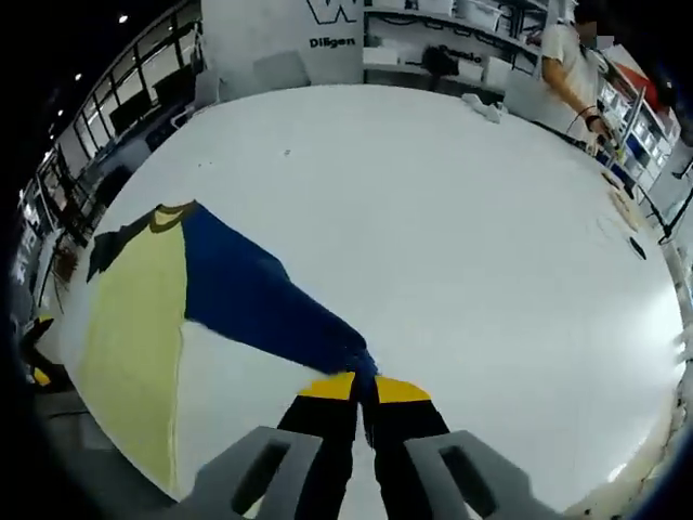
Of the point at (406, 81) and the point at (312, 324), the one in front from the camera's view is the point at (312, 324).
The camera depth at the point at (491, 378) is 18.5 centimetres.
The point at (336, 178) is at a depth of 33.3 centimetres.
